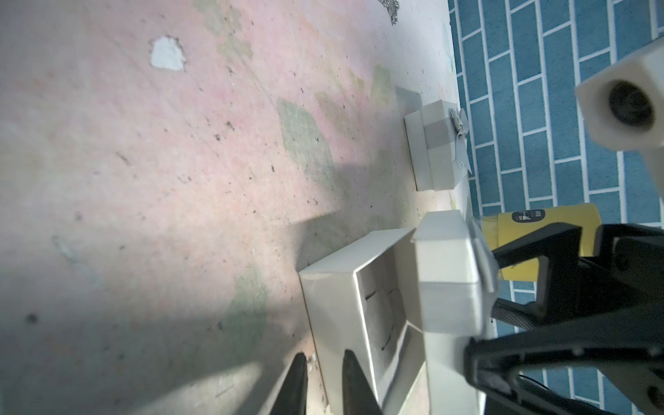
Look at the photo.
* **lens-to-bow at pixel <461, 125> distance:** 0.221 metres
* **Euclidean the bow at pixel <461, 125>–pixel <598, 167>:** 0.399 metres
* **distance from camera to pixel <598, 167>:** 0.410 metres
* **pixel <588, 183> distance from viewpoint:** 0.420 metres
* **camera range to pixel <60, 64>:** 0.056 metres
